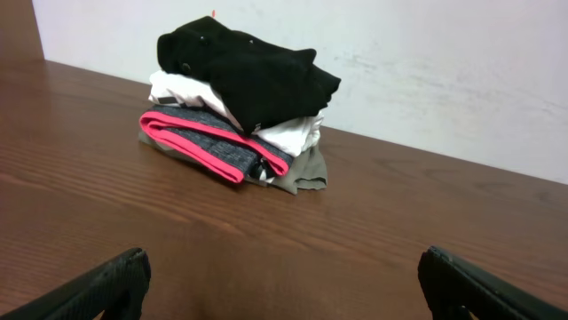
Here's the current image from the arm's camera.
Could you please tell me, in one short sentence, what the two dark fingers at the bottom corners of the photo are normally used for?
They are normally used for gripping and picking up objects.

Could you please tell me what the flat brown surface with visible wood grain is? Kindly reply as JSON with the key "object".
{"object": "wooden table"}

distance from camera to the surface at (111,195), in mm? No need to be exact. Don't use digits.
three hundred twenty-six millimetres

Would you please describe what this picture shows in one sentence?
A pile of cloth items in black, white, grey and pink-edged dark fabric sits on a brown wooden surface near a white wall, with two dark gripper fingers visible at the bottom corners.

